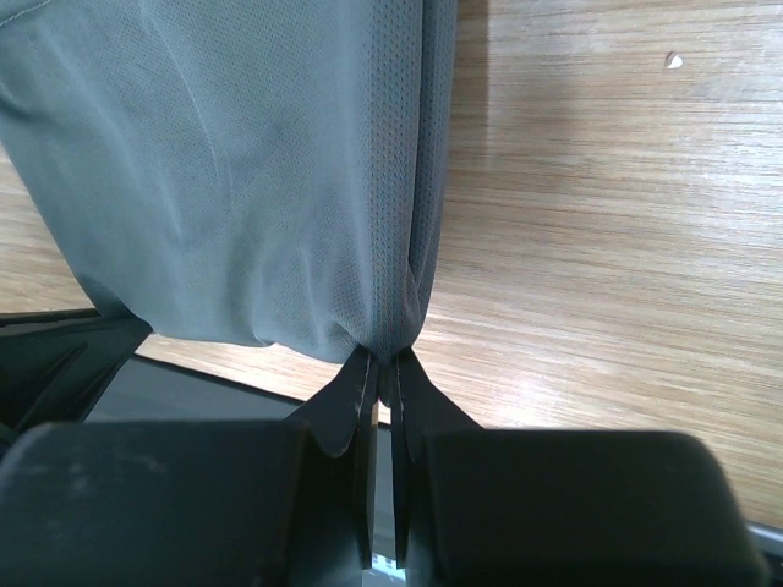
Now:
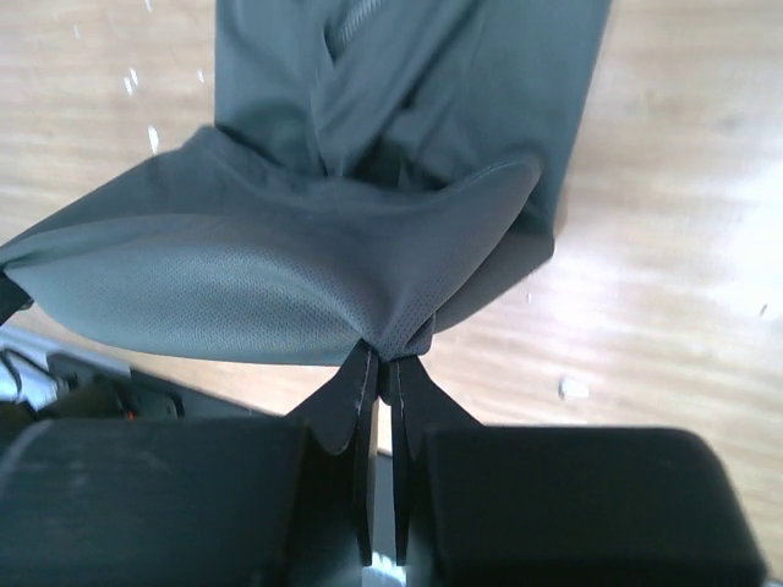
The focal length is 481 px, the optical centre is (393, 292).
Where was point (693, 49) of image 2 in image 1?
out of view
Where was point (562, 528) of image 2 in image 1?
on the gripper
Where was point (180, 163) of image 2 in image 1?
out of view
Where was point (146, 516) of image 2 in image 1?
on the gripper
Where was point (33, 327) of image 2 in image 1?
out of view
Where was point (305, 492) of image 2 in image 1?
on the gripper
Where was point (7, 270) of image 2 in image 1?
out of view
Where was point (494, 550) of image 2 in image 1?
on the gripper
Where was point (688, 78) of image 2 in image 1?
out of view
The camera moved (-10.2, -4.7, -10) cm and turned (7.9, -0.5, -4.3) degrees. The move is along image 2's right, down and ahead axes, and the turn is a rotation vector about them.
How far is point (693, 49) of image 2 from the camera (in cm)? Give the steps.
Same point in image 1: out of view, so can't triangulate
Estimated depth ~ 20.8 cm
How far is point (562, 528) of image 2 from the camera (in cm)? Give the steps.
Same point in image 1: it moves with the camera, so can't triangulate
Estimated depth ~ 3.0 cm
